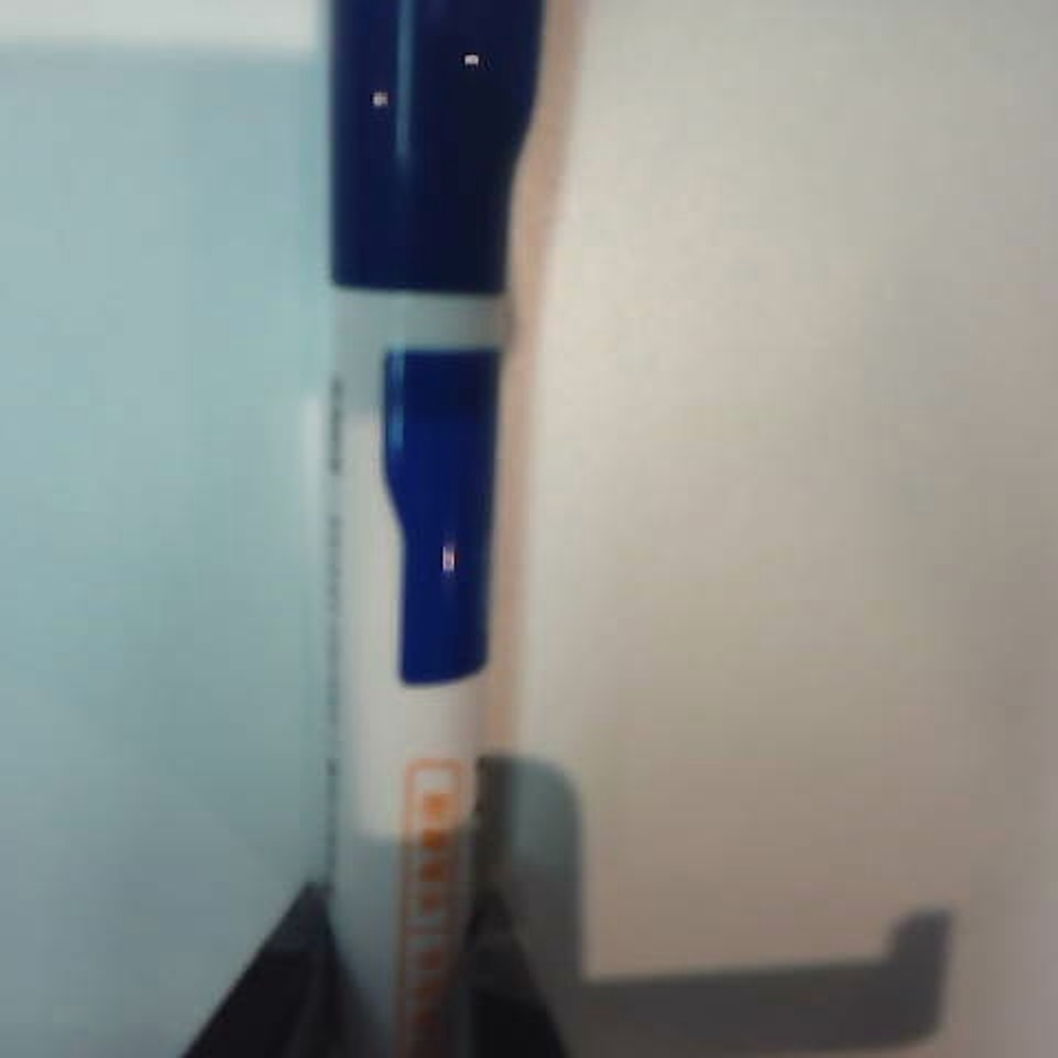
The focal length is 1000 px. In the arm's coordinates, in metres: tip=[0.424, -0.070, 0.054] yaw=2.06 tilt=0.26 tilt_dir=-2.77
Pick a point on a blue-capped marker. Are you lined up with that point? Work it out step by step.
Blue-capped marker: at (435, 76)
Spot straight below the gripper: (397, 932)
Offset right in the image ≈ 0.002 m
Offset up in the image ≈ 0.075 m
Image right, in the arm's axes = (cos(yaw), sin(yaw)) = (cos(2.06), sin(2.06)) = (-0.470, 0.883)
Image up, in the arm's axes = (-sin(yaw), cos(yaw)) = (-0.883, -0.470)
Move = offset right × image right + offset up × image up = 0.002 × (-0.470, 0.883) + 0.075 × (-0.883, -0.470) = (-0.067, -0.033) m
New position = tip + move = (0.424, -0.070) + (-0.067, -0.033) = (0.357, -0.103) m
Distance to move = √((-0.067)² + (-0.033)²) = 0.075 m
Lined up (within 0.02 m)? 0.075 ≥ 0.02, so no
